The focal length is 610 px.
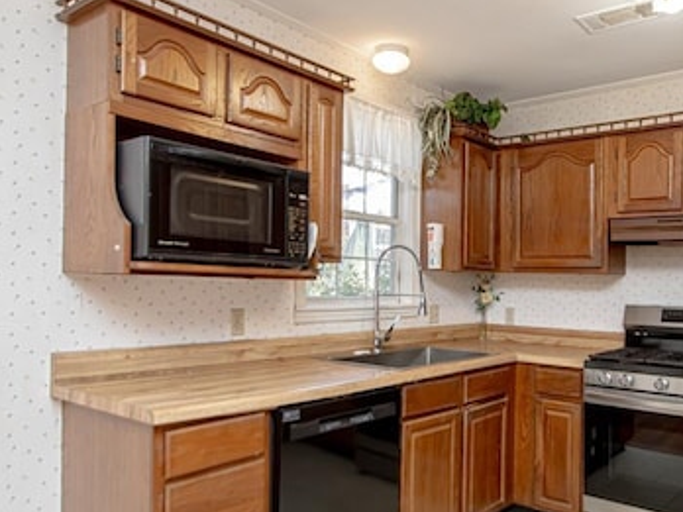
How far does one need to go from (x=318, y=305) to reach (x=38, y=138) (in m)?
1.38

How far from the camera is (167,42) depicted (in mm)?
2162

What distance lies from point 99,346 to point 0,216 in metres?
0.53

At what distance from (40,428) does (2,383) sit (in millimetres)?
195

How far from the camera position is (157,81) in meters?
2.14

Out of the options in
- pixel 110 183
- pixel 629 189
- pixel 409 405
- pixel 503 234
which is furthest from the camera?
pixel 503 234

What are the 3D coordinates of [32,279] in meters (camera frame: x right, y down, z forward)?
(-1.00, 0.09, 2.20)

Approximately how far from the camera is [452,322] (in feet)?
12.5

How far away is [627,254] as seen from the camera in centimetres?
333

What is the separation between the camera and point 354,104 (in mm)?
3165

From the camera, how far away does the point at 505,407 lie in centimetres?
303

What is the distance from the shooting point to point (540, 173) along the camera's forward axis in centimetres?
345

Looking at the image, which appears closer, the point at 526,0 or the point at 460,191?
the point at 526,0

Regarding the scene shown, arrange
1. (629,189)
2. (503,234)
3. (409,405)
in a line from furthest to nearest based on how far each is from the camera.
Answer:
(503,234), (629,189), (409,405)

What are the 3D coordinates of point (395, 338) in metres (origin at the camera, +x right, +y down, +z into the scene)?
(0.32, 0.47, 3.37)

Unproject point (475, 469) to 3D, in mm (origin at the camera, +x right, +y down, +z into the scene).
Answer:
(662, 1047, 2842)

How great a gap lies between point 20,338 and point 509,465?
2.28m

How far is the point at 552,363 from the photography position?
9.60ft

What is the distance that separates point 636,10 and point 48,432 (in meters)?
2.79

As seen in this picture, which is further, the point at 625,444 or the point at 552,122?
the point at 552,122

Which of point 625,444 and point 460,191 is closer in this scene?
point 625,444

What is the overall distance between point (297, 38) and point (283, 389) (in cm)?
179

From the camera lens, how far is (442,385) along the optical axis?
266cm
